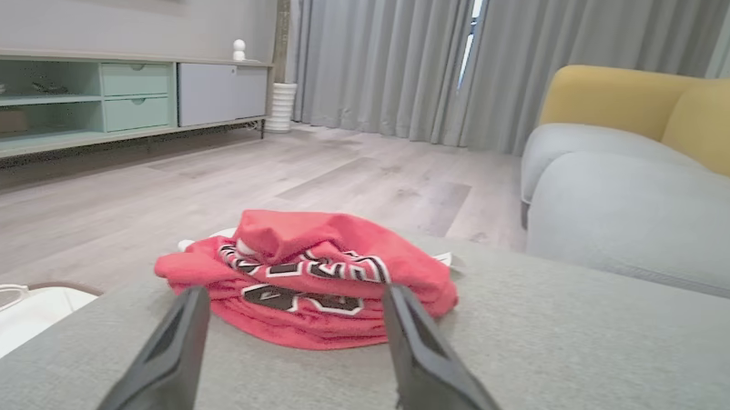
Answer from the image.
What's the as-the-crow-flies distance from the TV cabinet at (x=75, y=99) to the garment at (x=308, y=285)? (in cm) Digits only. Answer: 192
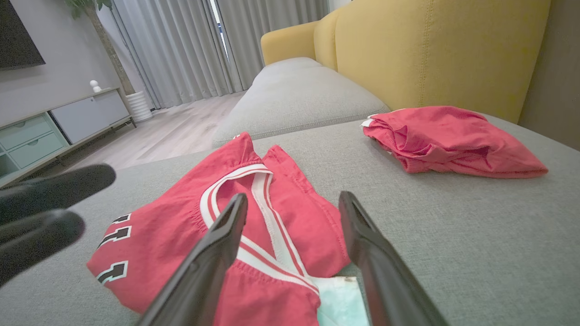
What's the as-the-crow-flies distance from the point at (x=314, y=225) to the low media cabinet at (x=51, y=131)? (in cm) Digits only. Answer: 261
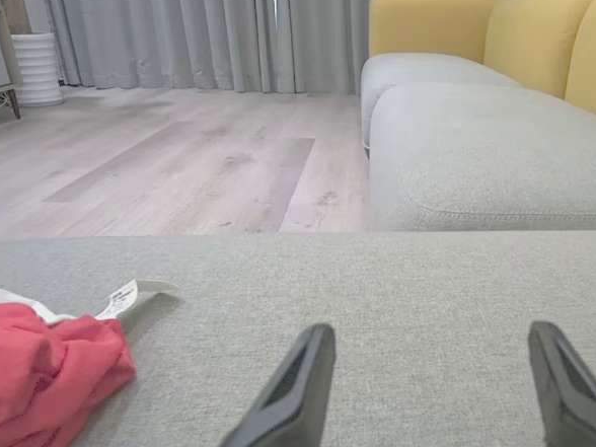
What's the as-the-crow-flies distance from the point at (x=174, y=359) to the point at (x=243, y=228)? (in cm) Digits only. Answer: 120
